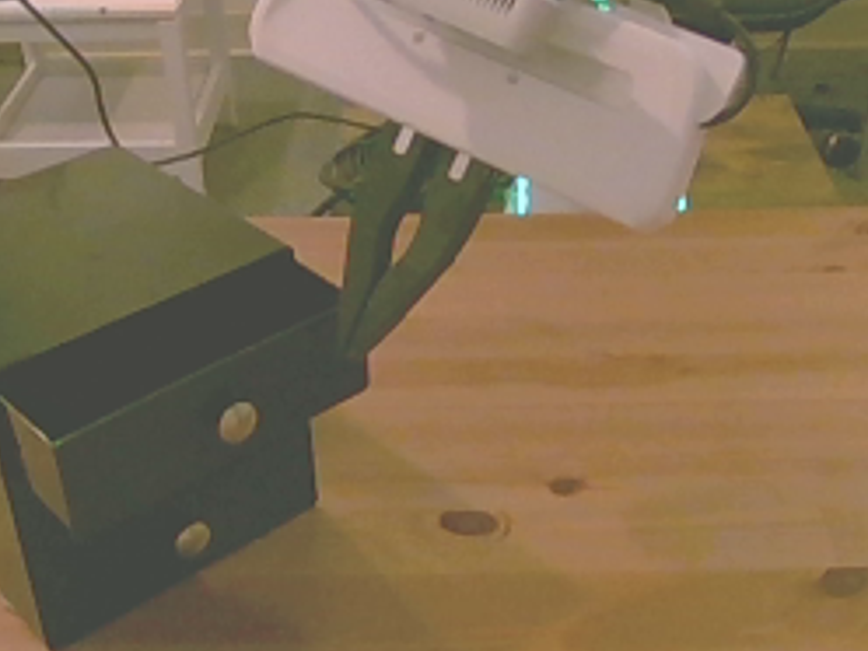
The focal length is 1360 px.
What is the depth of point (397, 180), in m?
0.568
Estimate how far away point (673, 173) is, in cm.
52.0
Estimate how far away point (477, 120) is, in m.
0.548
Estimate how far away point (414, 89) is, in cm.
55.9
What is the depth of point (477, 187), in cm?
55.6
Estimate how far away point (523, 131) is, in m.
0.541
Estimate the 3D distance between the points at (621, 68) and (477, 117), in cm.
6.0
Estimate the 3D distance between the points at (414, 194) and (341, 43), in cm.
7.0
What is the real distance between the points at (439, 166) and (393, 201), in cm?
2.4
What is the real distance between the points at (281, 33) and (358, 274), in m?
0.109
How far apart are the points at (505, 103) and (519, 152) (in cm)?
2.1
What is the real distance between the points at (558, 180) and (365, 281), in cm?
9.4
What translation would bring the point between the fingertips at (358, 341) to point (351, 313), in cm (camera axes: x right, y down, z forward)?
-0.3, -1.2, -1.1
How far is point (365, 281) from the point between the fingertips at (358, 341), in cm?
2.9
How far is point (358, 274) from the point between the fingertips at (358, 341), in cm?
3.1
